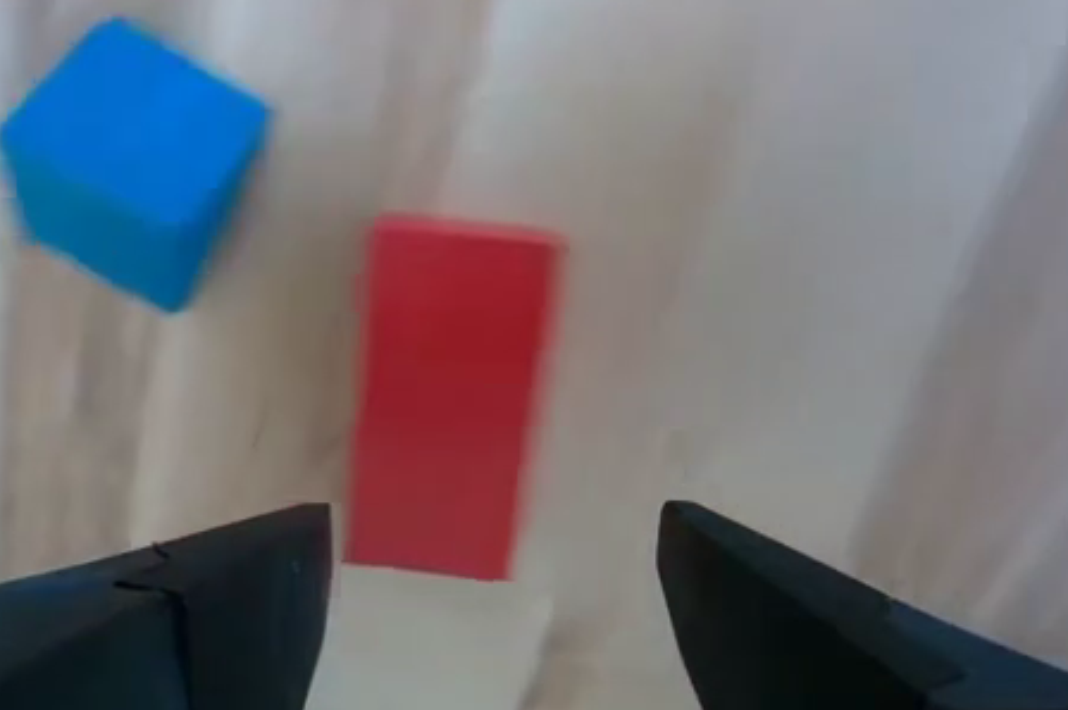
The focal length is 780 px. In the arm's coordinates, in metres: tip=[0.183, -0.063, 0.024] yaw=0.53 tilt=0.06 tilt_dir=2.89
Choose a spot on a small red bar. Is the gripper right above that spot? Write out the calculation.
Small red bar: at (454, 399)
Where the gripper would land: (490, 478)
Offset right in the picture ≈ -0.006 m
Offset up in the picture ≈ 0.014 m
Picture right, in the arm's axes = (cos(yaw), sin(yaw)) = (cos(0.53), sin(0.53)) = (0.863, 0.506)
Picture up, in the arm's axes = (-sin(yaw), cos(yaw)) = (-0.506, 0.863)
Move = offset right * picture right + offset up * picture up = -0.006 * (0.863, 0.506) + 0.014 * (-0.506, 0.863) = (-0.012, 0.009) m
Goal = tip + move = (0.183, -0.063) + (-0.012, 0.009) = (0.171, -0.054) m
Distance to move = sqrt((-0.012)^2 + 0.009^2) = 0.015 m
Lined up (within 0.02 m)? 0.015 < 0.02, so yes
